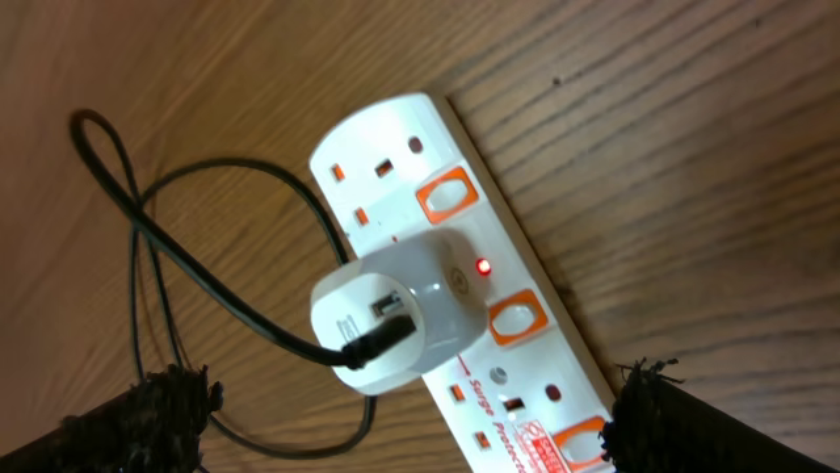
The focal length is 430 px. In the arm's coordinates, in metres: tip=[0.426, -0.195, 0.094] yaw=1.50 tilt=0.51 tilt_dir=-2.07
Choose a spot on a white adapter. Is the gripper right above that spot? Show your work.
White adapter: at (410, 280)
Going straight down, the gripper lands at: (511, 286)
Offset right in the image ≈ -0.025 m
Offset up in the image ≈ 0.009 m
Image right, in the arm's axes = (cos(yaw), sin(yaw)) = (cos(1.50), sin(1.50)) = (0.071, 0.997)
Image up, in the arm's axes = (-sin(yaw), cos(yaw)) = (-0.997, 0.071)
Move = offset right × image right + offset up × image up = -0.025 × (0.071, 0.997) + 0.009 × (-0.997, 0.071) = (-0.011, -0.024) m
New position = tip + move = (0.426, -0.195) + (-0.011, -0.024) = (0.415, -0.219) m
Length of the move = √((-0.011)² + (-0.024)²) = 0.026 m
Lined up (within 0.02 m)? 0.026 ≥ 0.02, so no
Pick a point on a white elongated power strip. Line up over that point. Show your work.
White elongated power strip: at (520, 392)
Going straight down, the gripper lands at: (511, 286)
Offset right in the image ≈ 0.007 m
Offset up in the image ≈ -0.041 m
Image right, in the arm's axes = (cos(yaw), sin(yaw)) = (cos(1.50), sin(1.50)) = (0.071, 0.997)
Image up, in the arm's axes = (-sin(yaw), cos(yaw)) = (-0.997, 0.071)
Move = offset right × image right + offset up × image up = 0.007 × (0.071, 0.997) + (-0.041) × (-0.997, 0.071) = (0.041, 0.004) m
New position = tip + move = (0.426, -0.195) + (0.041, 0.004) = (0.467, -0.191) m
Length of the move = √(0.041² + 0.004²) = 0.041 m
Lined up already (within 0.02 m)? 0.041 ≥ 0.02, so no
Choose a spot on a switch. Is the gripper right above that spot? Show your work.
Switch: at (448, 196)
Going straight down, the gripper lands at: (511, 286)
Offset right in the image ≈ -0.026 m
Offset up in the image ≈ 0.033 m
Image right, in the arm's axes = (cos(yaw), sin(yaw)) = (cos(1.50), sin(1.50)) = (0.071, 0.997)
Image up, in the arm's axes = (-sin(yaw), cos(yaw)) = (-0.997, 0.071)
Move = offset right × image right + offset up × image up = -0.026 × (0.071, 0.997) + 0.033 × (-0.997, 0.071) = (-0.035, -0.024) m
New position = tip + move = (0.426, -0.195) + (-0.035, -0.024) = (0.391, -0.219) m
Length of the move = √((-0.035)² + (-0.024)²) = 0.042 m
Lined up (within 0.02 m)? 0.042 ≥ 0.02, so no
